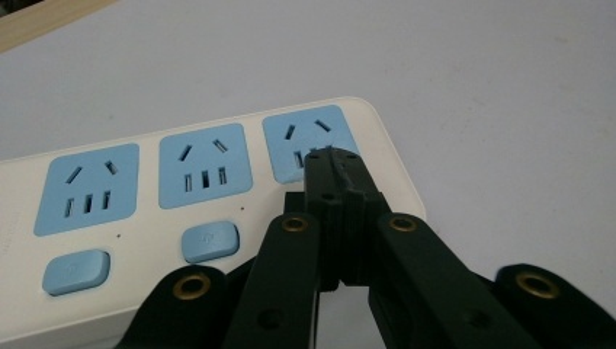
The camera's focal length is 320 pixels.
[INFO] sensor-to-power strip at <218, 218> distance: 4.3 inches.
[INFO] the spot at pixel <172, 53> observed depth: 8.2 inches.
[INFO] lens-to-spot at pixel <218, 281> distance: 2.4 inches.
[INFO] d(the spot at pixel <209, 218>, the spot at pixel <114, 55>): 6.5 inches.
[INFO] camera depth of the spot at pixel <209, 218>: 4.3 inches.
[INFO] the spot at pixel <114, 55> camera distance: 8.2 inches.
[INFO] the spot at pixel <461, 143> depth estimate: 6.4 inches.
